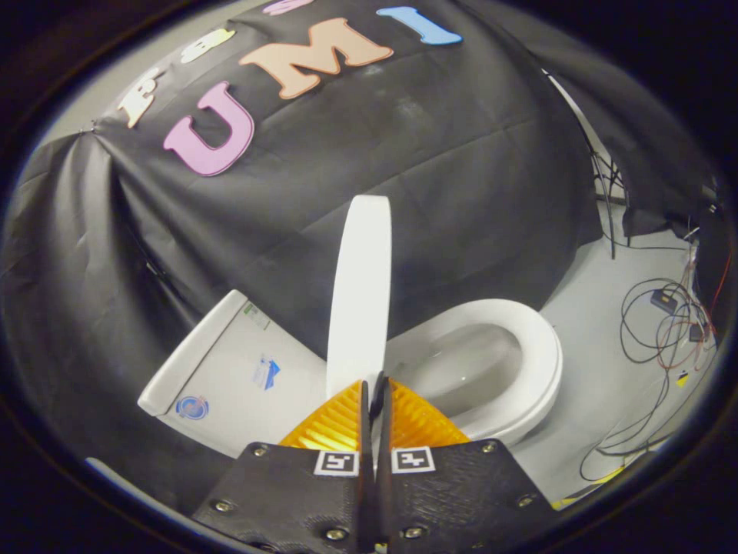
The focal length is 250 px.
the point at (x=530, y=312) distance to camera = 36.3 cm.
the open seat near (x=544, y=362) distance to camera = 27.9 cm.
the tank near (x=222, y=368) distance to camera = 32.7 cm.
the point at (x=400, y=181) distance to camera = 64.0 cm.
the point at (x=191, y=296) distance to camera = 65.5 cm.
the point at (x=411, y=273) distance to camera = 77.1 cm.
